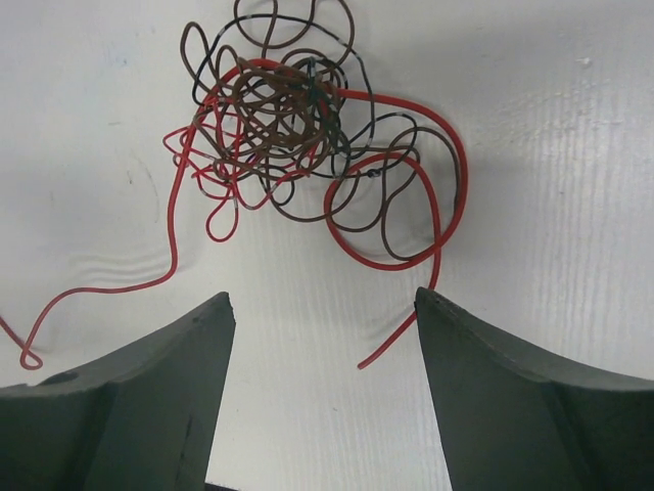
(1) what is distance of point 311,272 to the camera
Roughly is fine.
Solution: Estimated at 22 centimetres.
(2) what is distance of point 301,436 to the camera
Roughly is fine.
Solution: Estimated at 26 centimetres.
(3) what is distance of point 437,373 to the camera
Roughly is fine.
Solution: Estimated at 12 centimetres.
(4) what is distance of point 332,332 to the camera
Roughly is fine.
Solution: Estimated at 23 centimetres.
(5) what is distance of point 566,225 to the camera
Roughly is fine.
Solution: Estimated at 17 centimetres.
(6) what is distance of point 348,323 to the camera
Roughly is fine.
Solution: Estimated at 22 centimetres.
